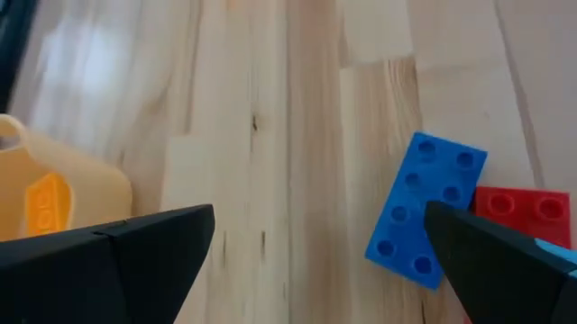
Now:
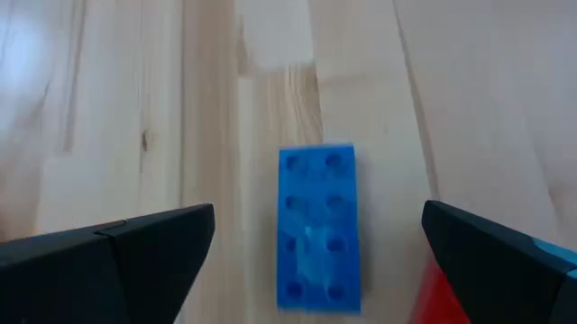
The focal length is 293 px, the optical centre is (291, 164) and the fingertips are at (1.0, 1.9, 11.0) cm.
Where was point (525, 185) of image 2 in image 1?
out of view
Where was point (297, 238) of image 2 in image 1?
[406, 208]
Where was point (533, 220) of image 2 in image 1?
out of view
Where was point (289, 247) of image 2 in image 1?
[393, 213]
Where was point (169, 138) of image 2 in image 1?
[276, 122]
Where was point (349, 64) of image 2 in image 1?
[447, 56]
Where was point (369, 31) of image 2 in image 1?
[467, 26]
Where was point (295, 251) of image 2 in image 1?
[397, 219]
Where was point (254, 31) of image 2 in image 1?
[355, 28]
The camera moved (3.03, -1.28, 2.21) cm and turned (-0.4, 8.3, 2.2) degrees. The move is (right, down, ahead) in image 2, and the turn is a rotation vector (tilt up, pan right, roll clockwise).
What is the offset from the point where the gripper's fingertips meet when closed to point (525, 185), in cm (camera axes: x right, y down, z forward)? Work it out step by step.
Same point in image 1: out of view, so can't triangulate
Estimated depth ≈ 11.6 cm
Right of the camera ≈ 9.4 cm
Down from the camera ≈ 0.9 cm
Offset = (right, down, depth) − fingertips = (9.4, 0.9, 11.6) − (1.0, 1.9, 11.0) = (8.4, -1.0, 0.6) cm
Between the fingers? no
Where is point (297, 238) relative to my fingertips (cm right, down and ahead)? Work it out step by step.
Same point in image 1: (406, 208)
Lens distortion: small
Without the rotation = (406, 208) rotated by (0.4, -8.3, -2.2) degrees = (361, 201)
Parallax in x = 361 − 297 = 64 px
Pixels from centre = 361 − 291 = 70 px
Depth = (focal length × move right − pixels from centre × move ahead) ÷ parallax = (293 × 3.03 − 70 × 2.21) ÷ 64 = (887.79 − 154.7) ÷ 64 = 733.09 ÷ 64 = 11.5 cm
Right of the camera = (x − centre x) × depth ÷ focal length = (297 − 291) × 11.5 ÷ 293 = 0.2 cm
Down from the camera = (y − centre y) × depth ÷ focal length = (238 − 164) × 11.5 ÷ 293 = 2.9 cm
Offset = (right, down, depth) − fingertips = (0.2, 2.9, 11.5) − (1.0, 1.9, 11.0) = (-0.8, 1.0, 0.5) cm
Between the fingers? maybe
